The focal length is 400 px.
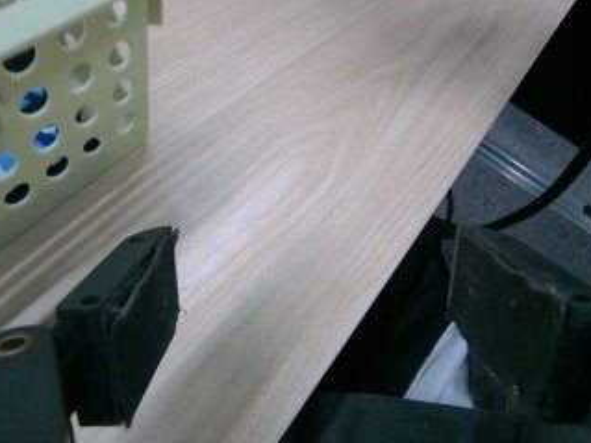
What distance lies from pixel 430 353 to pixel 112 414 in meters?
0.216

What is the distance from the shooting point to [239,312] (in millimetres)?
147

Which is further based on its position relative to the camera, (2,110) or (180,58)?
(180,58)

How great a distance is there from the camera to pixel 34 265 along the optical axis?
136 millimetres

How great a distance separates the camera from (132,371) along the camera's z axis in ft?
0.227

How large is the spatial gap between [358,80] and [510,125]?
1172 millimetres

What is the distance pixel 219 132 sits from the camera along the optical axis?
0.187 metres

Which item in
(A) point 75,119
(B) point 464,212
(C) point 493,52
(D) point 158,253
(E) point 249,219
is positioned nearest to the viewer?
(D) point 158,253

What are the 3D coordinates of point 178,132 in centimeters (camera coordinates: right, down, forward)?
(-5.3, -4.0, 18.1)

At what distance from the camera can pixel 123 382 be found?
0.214ft

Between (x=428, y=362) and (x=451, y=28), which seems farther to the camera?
(x=451, y=28)

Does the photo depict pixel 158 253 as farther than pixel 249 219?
No

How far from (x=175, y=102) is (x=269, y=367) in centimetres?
12.8

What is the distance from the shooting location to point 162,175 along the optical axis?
16.8 cm

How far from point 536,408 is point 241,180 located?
0.135 meters

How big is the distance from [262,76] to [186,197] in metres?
0.087

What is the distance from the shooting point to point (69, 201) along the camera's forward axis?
0.151 meters

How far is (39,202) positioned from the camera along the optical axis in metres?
0.137

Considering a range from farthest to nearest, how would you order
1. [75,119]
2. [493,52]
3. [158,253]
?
1. [493,52]
2. [75,119]
3. [158,253]

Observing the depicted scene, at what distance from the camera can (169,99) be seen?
19.0 centimetres

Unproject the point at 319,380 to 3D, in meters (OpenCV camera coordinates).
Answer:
(0.008, 0.057, 0.143)

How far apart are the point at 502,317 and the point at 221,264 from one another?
0.335ft

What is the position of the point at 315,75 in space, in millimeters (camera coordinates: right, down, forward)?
(11, -82, 225)
